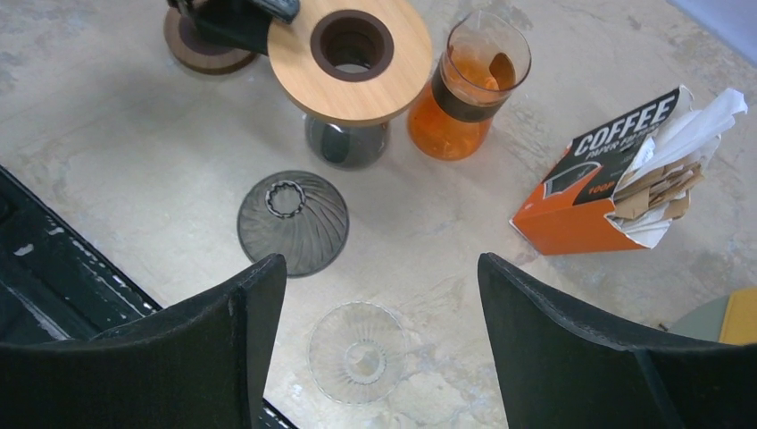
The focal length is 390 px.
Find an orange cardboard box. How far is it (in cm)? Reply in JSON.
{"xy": [561, 221], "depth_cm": 34.8}
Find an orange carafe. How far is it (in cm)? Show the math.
Pixel: (485, 62)
Endpoints: (424, 152), (508, 24)
Size in the image = √((508 - 424)² + (152 - 24)²) = 153 px
Real size ≈ 14.4 cm
Distance from the camera = focal length × real size / size in the image = 390 × 14.4 / 153 = 36.7 cm
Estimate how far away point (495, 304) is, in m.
0.128
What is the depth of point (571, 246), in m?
0.362
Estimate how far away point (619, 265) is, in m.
0.425
